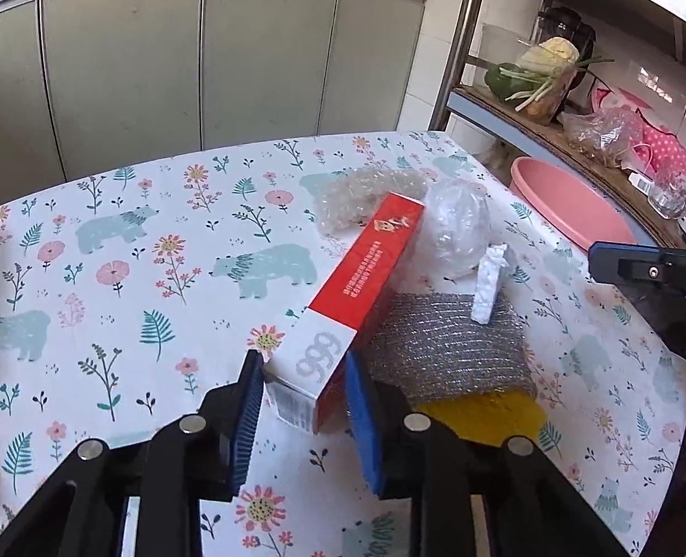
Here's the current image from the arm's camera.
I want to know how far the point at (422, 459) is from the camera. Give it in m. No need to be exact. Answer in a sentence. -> The depth is 0.07 meters.
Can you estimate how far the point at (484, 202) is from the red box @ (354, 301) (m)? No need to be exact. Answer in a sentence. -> The distance is about 0.14 meters.
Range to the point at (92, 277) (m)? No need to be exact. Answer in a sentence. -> The point at (92, 277) sits about 0.17 meters away.
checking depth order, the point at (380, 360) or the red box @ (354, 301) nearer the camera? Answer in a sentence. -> The closer one is the red box @ (354, 301).
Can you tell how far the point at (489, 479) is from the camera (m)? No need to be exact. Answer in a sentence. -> The camera is 0.07 meters from the point at (489, 479).
